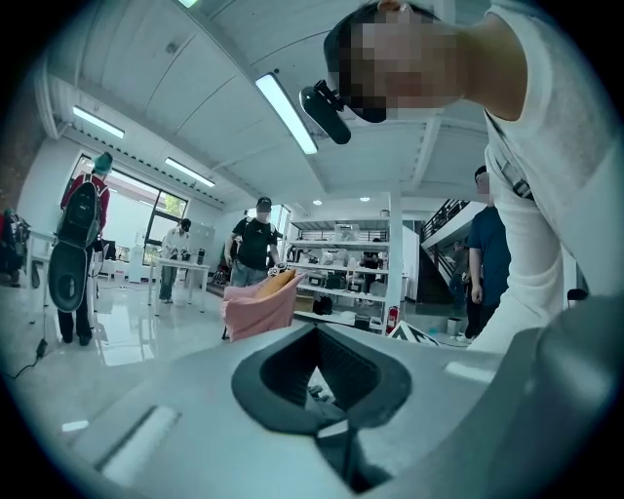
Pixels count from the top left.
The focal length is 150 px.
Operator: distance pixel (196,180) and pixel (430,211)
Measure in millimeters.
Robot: 10093 mm
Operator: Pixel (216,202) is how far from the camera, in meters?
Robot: 4.404 m
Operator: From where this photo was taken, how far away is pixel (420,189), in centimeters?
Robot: 242.8 cm
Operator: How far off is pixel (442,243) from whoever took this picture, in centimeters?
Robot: 511.6 cm
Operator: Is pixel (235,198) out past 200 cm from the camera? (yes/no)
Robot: Yes
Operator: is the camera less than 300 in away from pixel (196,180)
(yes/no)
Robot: Yes
